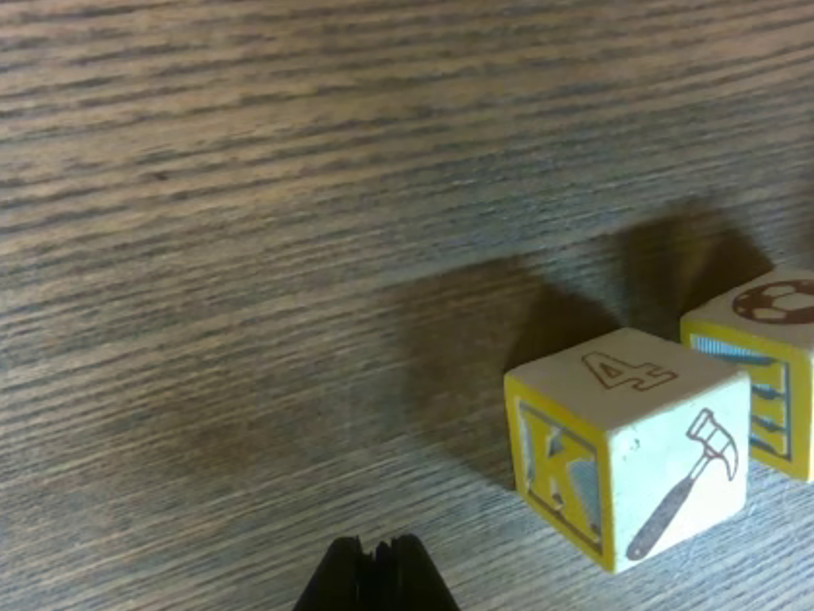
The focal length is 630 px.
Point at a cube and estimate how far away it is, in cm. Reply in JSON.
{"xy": [626, 406], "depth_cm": 10.2}
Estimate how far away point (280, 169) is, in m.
0.095
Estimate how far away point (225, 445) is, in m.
0.104
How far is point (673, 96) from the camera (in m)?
0.119
